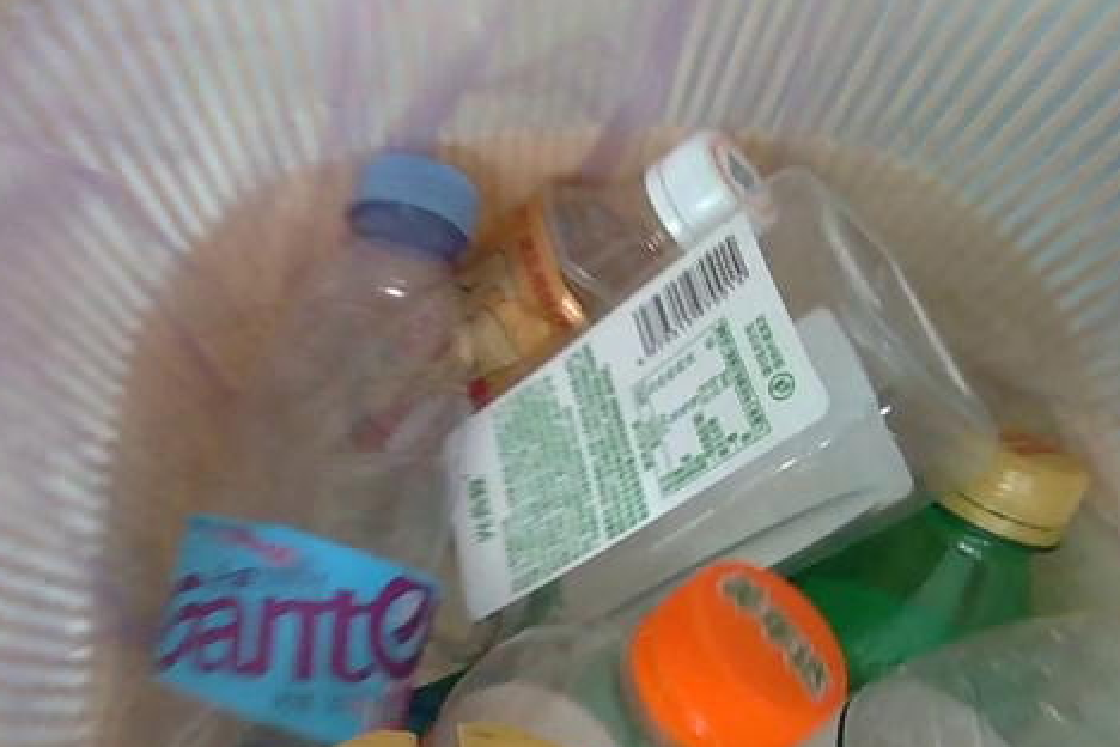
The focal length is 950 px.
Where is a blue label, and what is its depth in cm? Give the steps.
Location: (297, 630)
Edge pixels: (174, 593), (413, 669)
Size in pixels = √((413 - 174)² + (669 - 593)²) = 251 px
Actual size ≈ 5.2 cm
Distance = focal length × actual size / size in pixels = 950 × 5.2 / 251 = 19.7 cm
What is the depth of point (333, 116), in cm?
21.1
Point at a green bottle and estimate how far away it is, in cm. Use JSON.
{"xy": [936, 578], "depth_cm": 21.0}
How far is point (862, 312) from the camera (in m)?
0.19
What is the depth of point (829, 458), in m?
0.18
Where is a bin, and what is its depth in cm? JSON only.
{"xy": [96, 99], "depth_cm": 17.2}
